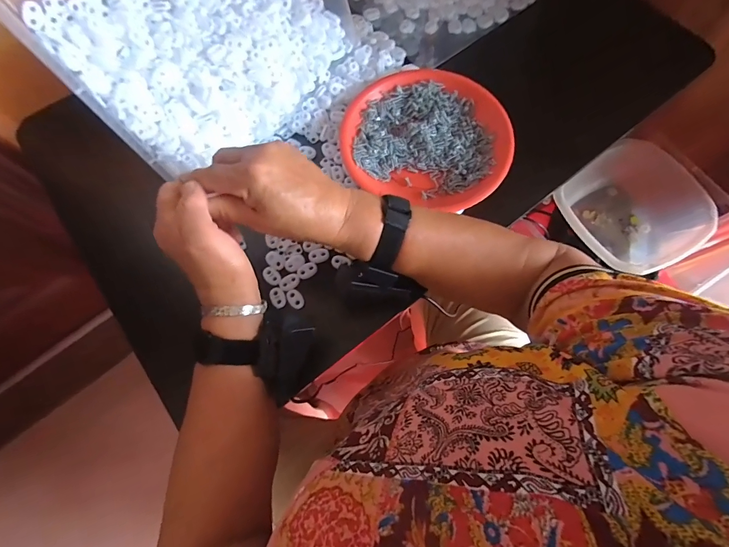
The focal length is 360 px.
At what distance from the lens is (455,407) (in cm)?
23.7

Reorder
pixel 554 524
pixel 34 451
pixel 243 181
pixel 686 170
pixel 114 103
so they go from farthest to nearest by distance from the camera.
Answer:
pixel 34 451
pixel 686 170
pixel 114 103
pixel 243 181
pixel 554 524

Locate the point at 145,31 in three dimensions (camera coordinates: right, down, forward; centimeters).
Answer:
(-22.8, -25.1, 37.4)

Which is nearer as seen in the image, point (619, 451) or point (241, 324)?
point (619, 451)

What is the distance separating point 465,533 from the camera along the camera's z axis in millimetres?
176

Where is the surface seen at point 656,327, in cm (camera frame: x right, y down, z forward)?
(17.5, 3.2, 21.6)

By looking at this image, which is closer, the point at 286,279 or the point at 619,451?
the point at 619,451

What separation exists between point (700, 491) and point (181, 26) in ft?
1.78

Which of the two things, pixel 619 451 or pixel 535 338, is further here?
pixel 535 338

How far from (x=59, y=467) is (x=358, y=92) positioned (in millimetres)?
1543

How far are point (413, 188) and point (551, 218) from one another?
0.40 m

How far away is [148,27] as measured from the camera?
38.1cm

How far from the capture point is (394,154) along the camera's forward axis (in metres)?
0.43

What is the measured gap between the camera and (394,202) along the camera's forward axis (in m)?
0.33

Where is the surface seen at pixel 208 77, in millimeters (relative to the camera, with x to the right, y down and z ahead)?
(-172, -215, 395)

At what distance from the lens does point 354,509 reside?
21.7 cm

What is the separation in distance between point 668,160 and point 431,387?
62.0cm

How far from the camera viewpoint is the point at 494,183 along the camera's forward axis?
0.40 metres

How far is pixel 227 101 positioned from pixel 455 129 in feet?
0.87

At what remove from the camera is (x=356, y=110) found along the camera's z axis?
1.425ft

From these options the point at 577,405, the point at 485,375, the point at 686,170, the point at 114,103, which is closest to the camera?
the point at 577,405

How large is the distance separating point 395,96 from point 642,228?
510 mm

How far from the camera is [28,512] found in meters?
1.14
